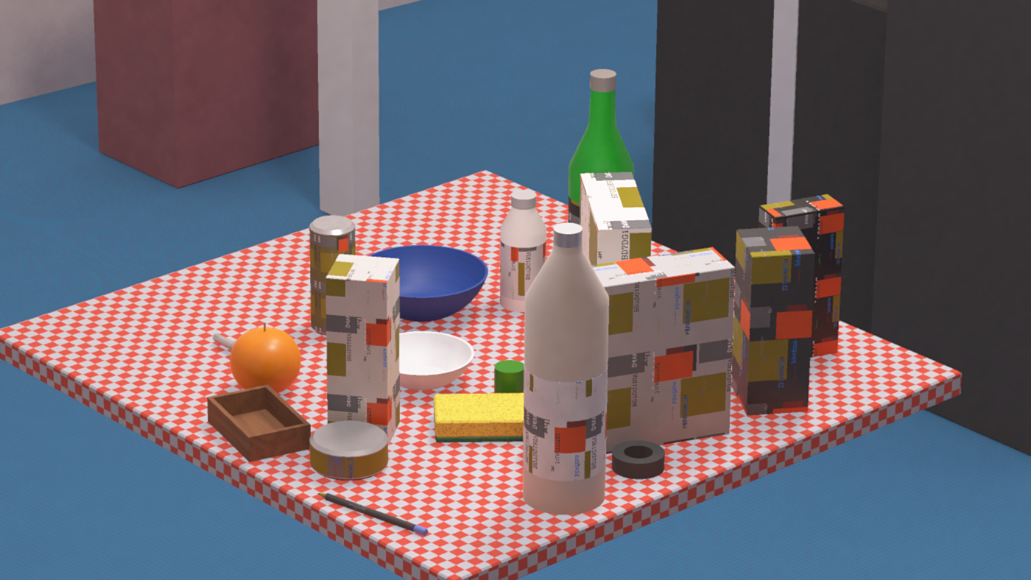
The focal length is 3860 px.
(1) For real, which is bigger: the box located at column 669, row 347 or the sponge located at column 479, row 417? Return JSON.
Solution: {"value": "box"}
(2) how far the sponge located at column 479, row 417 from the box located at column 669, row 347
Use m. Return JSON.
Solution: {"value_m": 0.23}
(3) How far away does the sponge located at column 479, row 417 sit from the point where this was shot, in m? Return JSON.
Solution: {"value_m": 4.24}
